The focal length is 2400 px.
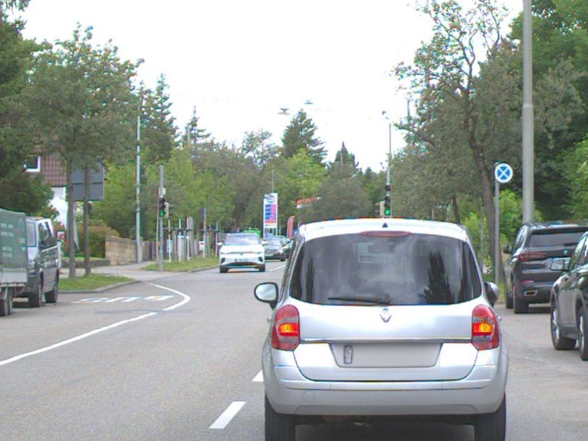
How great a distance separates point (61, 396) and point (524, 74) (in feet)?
129

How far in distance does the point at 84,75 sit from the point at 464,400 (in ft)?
174

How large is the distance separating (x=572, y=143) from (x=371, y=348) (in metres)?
53.6

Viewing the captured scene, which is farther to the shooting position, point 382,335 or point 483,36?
point 483,36

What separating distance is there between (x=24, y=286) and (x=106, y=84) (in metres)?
21.6

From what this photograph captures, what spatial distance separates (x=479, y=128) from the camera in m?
60.3

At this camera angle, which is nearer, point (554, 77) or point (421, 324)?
point (421, 324)

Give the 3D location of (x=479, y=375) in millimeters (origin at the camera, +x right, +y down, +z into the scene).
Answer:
(1192, 992, 15337)

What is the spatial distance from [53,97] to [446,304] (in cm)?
5284

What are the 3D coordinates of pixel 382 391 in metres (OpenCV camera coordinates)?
(0.56, 1.08, 15.30)

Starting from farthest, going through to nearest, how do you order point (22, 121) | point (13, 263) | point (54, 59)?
point (22, 121) → point (54, 59) → point (13, 263)

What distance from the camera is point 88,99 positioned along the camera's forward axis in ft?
220

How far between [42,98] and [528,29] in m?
14.6

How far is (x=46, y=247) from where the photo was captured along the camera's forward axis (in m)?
48.4

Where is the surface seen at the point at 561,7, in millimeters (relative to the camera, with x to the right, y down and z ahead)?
(7590, -6018, 67911)

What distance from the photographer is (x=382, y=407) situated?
15.3m

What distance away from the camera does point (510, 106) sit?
60258 mm

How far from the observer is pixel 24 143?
76.8 meters

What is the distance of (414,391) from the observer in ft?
50.1

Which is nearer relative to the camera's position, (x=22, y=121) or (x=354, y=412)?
(x=354, y=412)

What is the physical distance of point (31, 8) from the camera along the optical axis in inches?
3025

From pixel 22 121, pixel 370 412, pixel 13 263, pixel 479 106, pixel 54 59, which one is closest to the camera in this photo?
pixel 370 412

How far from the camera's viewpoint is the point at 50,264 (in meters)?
51.8
